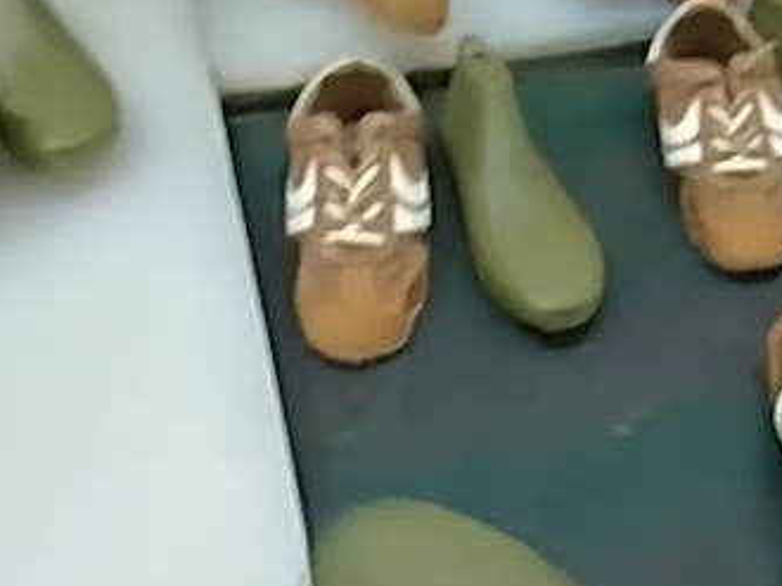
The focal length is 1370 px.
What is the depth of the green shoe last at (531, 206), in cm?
98.2
